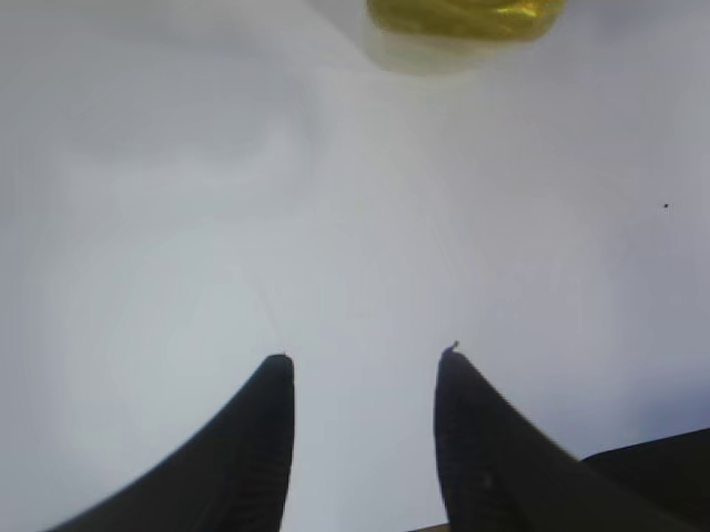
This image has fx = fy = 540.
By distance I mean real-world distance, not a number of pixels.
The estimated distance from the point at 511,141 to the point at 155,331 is 224 mm.
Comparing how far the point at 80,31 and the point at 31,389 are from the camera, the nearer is the point at 80,31.
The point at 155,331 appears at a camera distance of 314 mm.
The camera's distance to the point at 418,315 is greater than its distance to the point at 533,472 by 235 mm.
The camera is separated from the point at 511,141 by 287 mm.
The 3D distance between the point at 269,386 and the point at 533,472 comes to 48 mm.
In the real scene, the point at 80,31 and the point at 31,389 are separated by 205 mm, point to point.
